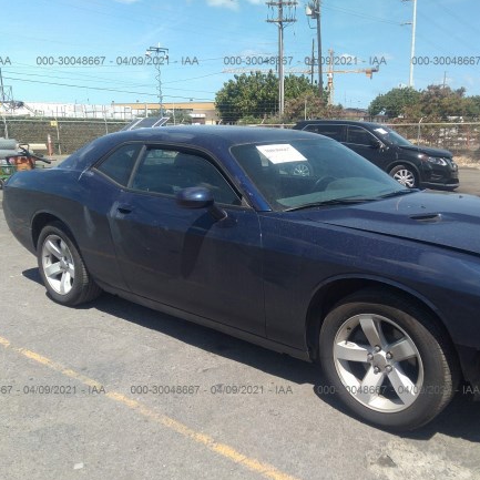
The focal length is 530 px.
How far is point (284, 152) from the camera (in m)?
3.809
